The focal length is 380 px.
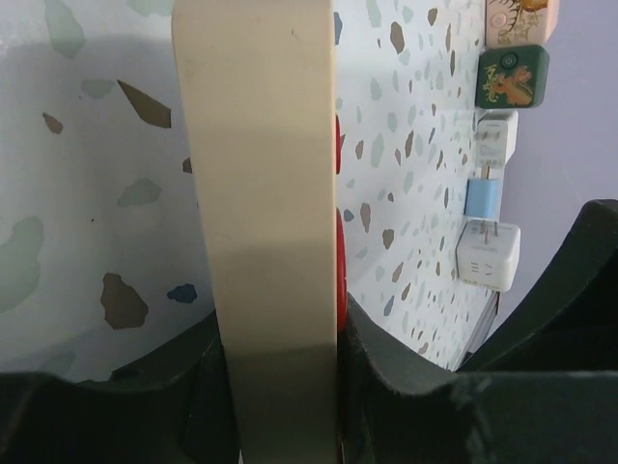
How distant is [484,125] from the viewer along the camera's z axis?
0.41 meters

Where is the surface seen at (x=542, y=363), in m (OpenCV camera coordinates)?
(0.086, 0.049, 0.141)

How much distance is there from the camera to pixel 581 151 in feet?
1.82

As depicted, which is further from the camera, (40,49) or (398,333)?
(398,333)

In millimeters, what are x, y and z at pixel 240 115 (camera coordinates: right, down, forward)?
(-14, -23, 71)

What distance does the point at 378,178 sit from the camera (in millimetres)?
237

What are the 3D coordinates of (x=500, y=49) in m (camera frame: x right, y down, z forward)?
(0.183, -0.182, 0.366)

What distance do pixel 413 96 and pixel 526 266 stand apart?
1.732 feet

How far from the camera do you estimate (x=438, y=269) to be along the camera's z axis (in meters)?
0.38

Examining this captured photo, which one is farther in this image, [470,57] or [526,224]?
[526,224]

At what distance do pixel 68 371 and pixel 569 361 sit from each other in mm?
170

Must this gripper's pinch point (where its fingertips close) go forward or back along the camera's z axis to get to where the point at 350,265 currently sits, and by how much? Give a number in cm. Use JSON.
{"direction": "forward", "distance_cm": 7.7}

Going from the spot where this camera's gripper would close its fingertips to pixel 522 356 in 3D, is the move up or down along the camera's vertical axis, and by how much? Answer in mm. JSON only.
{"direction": "down", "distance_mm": 20}

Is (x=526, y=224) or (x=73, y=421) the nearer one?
(x=73, y=421)

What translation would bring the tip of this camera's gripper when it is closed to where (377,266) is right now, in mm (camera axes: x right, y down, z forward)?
(50, -3, 109)

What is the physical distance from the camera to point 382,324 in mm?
282

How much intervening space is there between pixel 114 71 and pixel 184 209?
0.147ft

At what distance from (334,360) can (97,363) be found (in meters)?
0.07

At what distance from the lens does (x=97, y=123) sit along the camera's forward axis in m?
0.10

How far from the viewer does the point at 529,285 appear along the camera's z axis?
2.211ft

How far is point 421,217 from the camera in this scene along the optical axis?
314mm

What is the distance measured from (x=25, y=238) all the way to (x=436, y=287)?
0.36 metres

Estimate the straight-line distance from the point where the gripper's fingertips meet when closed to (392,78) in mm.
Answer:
157

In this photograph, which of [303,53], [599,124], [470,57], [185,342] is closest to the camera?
[303,53]

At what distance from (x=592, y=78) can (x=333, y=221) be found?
0.62m

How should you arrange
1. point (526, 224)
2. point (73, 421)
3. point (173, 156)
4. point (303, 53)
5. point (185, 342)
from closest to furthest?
point (73, 421), point (303, 53), point (185, 342), point (173, 156), point (526, 224)

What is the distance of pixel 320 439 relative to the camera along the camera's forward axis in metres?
0.11
